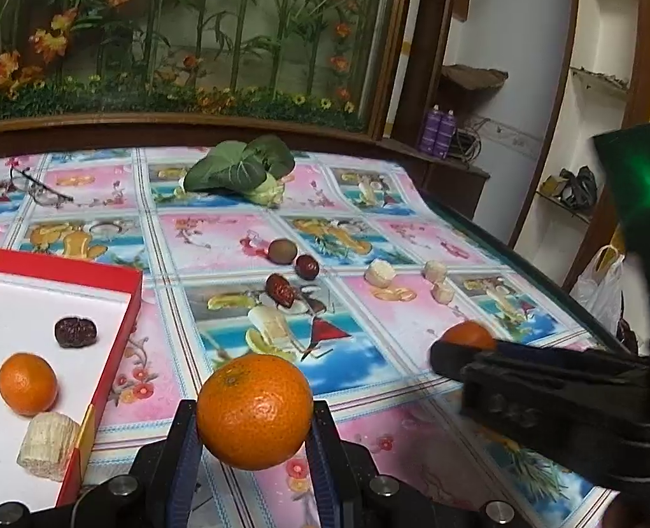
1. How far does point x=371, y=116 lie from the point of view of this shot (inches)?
About 57.8 inches.
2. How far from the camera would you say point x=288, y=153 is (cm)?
49.0 centimeters from the camera.
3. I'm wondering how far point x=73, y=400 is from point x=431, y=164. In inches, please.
Somewhere around 59.7 inches.
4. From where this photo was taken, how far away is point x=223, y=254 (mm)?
Estimated at 338 millimeters.
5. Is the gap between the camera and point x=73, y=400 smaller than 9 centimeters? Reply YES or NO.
NO.
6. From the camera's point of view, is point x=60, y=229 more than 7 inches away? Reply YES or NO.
YES.
